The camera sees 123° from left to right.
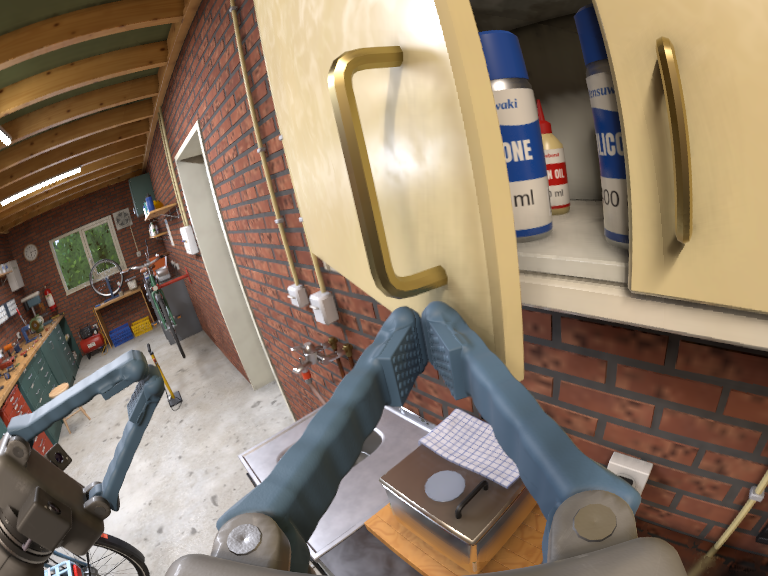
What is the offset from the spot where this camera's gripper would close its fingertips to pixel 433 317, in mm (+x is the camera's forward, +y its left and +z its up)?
(-20, -1, 9)

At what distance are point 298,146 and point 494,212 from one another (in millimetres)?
311

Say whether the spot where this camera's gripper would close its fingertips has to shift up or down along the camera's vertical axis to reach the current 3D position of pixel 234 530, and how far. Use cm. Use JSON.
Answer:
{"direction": "down", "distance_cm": 3.6}

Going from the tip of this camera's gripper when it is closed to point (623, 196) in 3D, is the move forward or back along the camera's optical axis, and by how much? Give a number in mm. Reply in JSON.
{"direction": "forward", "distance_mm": 40}

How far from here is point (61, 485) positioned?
0.156 meters

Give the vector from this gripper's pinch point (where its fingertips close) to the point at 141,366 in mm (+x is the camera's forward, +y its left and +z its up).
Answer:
(19, 180, -30)

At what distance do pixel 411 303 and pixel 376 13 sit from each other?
157 millimetres

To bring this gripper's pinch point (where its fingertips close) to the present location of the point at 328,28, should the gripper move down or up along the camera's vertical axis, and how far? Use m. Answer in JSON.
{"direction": "up", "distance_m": 0.185}

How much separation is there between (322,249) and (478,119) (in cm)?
32.7

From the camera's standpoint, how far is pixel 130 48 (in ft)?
4.598

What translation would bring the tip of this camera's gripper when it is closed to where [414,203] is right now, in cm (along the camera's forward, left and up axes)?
(-1.1, 0.6, 6.1)

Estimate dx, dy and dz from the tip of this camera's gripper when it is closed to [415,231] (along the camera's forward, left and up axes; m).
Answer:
(-0.002, 0.005, 0.049)

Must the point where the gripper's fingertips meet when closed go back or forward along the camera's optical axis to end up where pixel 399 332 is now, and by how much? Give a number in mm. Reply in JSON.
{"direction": "back", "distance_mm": 22}

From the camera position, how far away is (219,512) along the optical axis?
1695 millimetres

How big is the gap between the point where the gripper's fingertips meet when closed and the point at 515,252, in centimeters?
6.6

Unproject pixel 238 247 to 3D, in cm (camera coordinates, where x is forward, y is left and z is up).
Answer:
(170.2, 73.9, 20.6)

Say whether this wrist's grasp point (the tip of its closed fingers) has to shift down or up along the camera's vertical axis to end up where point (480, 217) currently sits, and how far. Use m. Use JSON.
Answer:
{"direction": "up", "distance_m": 0.047}

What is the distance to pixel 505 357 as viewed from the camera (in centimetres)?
13.8

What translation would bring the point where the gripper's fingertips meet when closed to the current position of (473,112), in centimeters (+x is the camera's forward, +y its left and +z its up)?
(-6.7, -1.0, 8.0)

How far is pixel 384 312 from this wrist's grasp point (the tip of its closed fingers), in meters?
0.735
